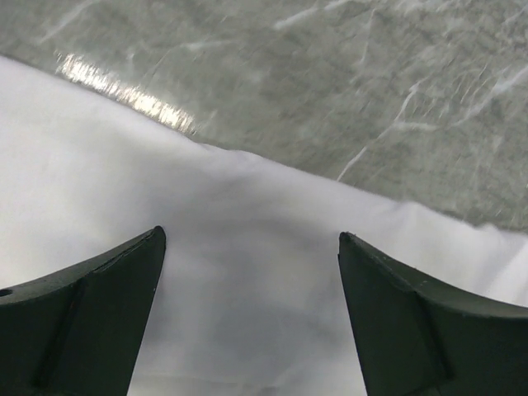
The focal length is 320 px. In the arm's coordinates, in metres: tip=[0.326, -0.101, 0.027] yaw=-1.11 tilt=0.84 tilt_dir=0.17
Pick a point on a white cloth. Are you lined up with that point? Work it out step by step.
White cloth: at (248, 319)
Going straight down, the gripper lands at: (238, 229)
Error right in the picture ≈ 0.006 m
Error up in the picture ≈ -0.052 m
Picture right, in the arm's axes = (cos(yaw), sin(yaw)) = (cos(-1.11), sin(-1.11)) = (0.445, -0.896)
Picture up, in the arm's axes = (-sin(yaw), cos(yaw)) = (0.896, 0.445)
Move = error right · picture right + error up · picture up = 0.006 · (0.445, -0.896) + (-0.052) · (0.896, 0.445) = (-0.044, -0.029) m
Target = tip + move = (0.326, -0.101) + (-0.044, -0.029) = (0.282, -0.130) m
Length of the move = √((-0.044)² + (-0.029)²) = 0.053 m
Lined up (within 0.02 m)? 0.053 ≥ 0.02, so no
